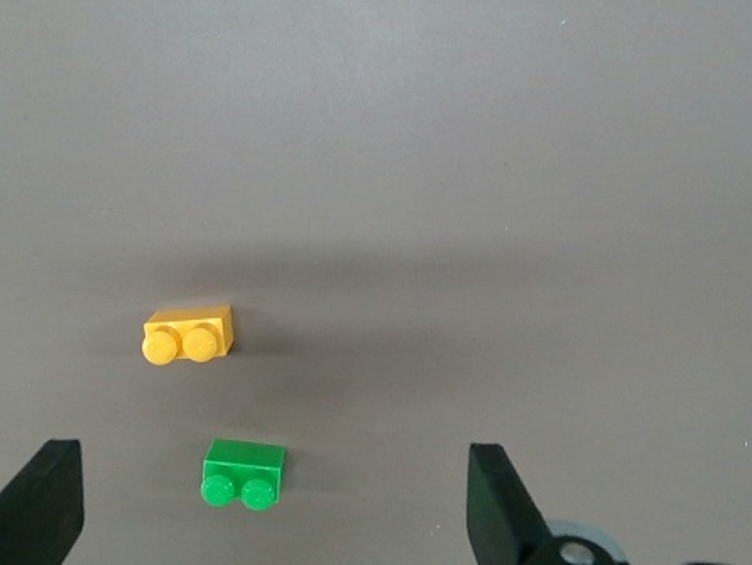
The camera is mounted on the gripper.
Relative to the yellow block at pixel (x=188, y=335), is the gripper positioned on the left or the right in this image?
Right
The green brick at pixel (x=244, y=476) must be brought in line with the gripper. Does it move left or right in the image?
Right
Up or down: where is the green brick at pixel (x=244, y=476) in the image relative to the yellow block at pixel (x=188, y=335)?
Down
